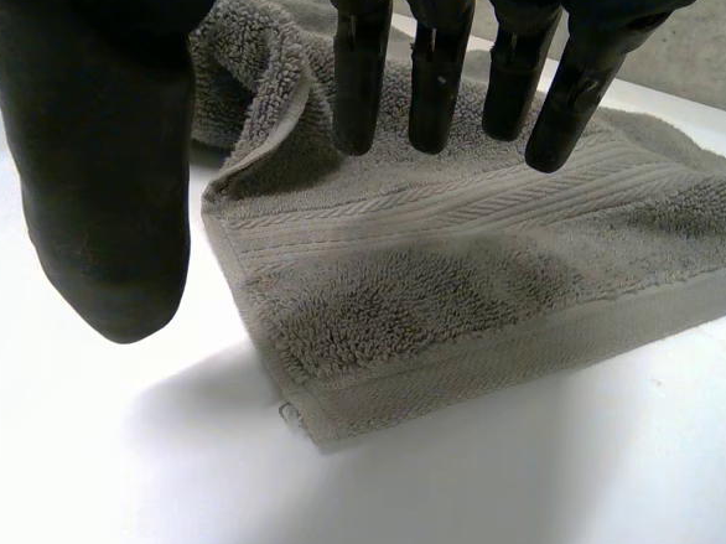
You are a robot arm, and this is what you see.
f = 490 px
**Question:** Judging by depth only, is point (x=641, y=151) nearer to the viewer than point (x=574, y=415)? Write 1 for yes and 0 for no.
**Answer:** 0

**Question:** What's the camera depth reading for the towel at (x=457, y=291) in centimeters? Reply in plain English.
**Answer:** Seen from the camera, the towel at (x=457, y=291) lies at a depth of 16.6 centimetres.

**Question:** ok so point (x=472, y=507) and point (x=663, y=84), which one is further away from the camera in this shot
Reply in plain English.
**Answer:** Of point (x=472, y=507) and point (x=663, y=84), the camera is farther from point (x=663, y=84).

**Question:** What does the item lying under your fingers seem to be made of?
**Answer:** Looped terry fabric, likely cotton

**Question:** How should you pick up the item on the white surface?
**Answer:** Pinch a corner or edge and lift

**Question:** Can you tell how far point (x=389, y=299) is from the camera in centimeters? Reply in plain English.
**Answer:** The z-distance from the camera to point (x=389, y=299) is 15.9 centimetres.

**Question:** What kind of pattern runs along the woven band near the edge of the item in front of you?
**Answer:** Slanted, ribbed lines

